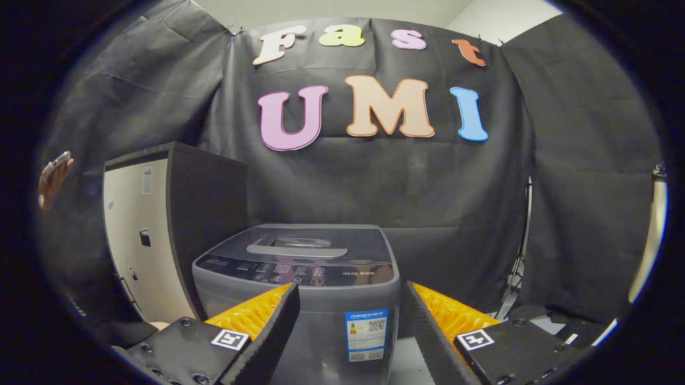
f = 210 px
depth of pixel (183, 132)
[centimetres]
Looks like 69.1 centimetres.
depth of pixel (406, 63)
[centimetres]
Somewhere near 74.0 centimetres.
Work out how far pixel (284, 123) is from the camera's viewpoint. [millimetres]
That's 792 millimetres.
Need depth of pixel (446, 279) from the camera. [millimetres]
About 739 millimetres.
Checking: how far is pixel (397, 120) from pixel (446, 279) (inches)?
About 29.6 inches.
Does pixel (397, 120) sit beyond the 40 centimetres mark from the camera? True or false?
True.
